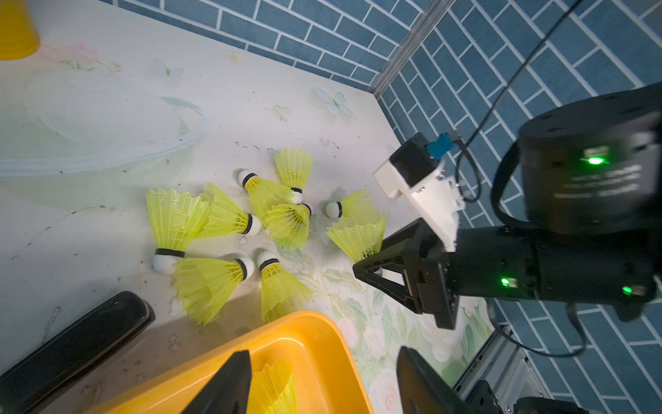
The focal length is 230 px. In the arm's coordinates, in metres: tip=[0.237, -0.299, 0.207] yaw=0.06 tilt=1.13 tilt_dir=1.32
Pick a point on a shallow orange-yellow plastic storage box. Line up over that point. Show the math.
Shallow orange-yellow plastic storage box: at (302, 339)
Where the gripper would land: (219, 369)
Offset right in the image: about 0.088 m
Offset up in the image: about 0.030 m
Image right, in the arm's axes = (cos(yaw), sin(yaw)) = (cos(0.06), sin(0.06)) = (0.998, 0.060)
Image up, in the arm's axes = (-sin(yaw), cos(yaw)) = (-0.060, 0.998)
Move = offset right * image right + offset up * image up = 0.088 * (0.998, 0.060) + 0.030 * (-0.060, 0.998) = (0.086, 0.035) m
Goal = tip + move = (0.237, -0.299) + (0.086, 0.035) = (0.323, -0.264) m
Length of the move = sqrt(0.086^2 + 0.035^2) = 0.093 m
Lined up before moving (within 0.02 m)? 0.093 >= 0.02, so no
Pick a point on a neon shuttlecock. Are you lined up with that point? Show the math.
Neon shuttlecock: at (208, 279)
Where the gripper would land: (219, 369)
Offset right in the image: about -0.036 m
Offset up in the image: about 0.065 m
Image right, in the arm's axes = (cos(yaw), sin(yaw)) = (cos(0.06), sin(0.06)) = (0.998, 0.060)
Image up, in the arm's axes = (-sin(yaw), cos(yaw)) = (-0.060, 0.998)
Move = offset right * image right + offset up * image up = -0.036 * (0.998, 0.060) + 0.065 * (-0.060, 0.998) = (-0.040, 0.063) m
Goal = tip + move = (0.237, -0.299) + (-0.040, 0.063) = (0.197, -0.236) m
Length of the move = sqrt((-0.040)^2 + 0.063^2) = 0.075 m
Lined up (within 0.02 m)? 0.075 >= 0.02, so no
